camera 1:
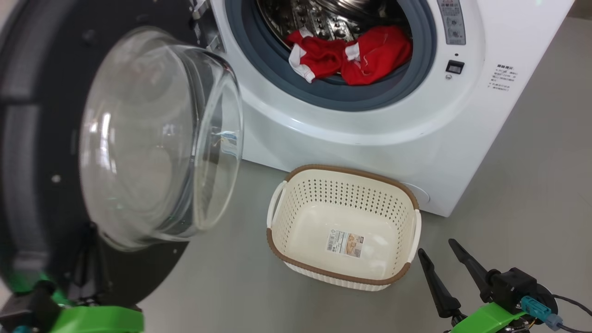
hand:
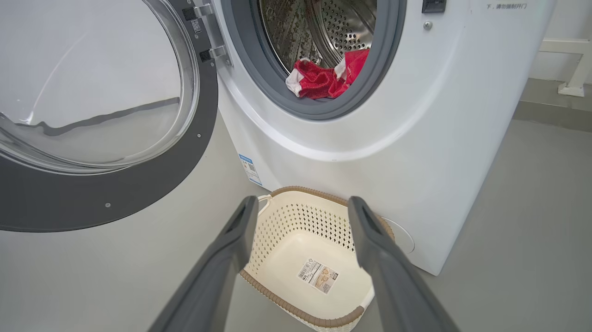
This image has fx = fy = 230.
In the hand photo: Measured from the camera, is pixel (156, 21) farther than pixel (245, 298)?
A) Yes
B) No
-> B
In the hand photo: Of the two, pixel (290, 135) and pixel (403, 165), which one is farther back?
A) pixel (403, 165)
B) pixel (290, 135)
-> B
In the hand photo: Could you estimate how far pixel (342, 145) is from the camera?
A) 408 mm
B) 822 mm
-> A
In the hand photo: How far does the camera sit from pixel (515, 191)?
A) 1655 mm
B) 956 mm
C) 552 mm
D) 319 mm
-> C
